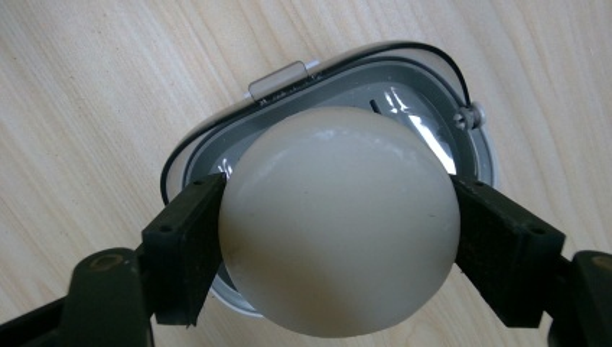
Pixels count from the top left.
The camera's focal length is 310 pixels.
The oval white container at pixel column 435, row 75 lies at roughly 146 millimeters from the camera.
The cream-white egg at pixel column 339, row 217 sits 77 millimeters from the camera.
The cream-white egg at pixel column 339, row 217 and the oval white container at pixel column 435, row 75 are 103 millimeters apart.
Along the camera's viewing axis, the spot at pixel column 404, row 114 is 153 millimeters out.
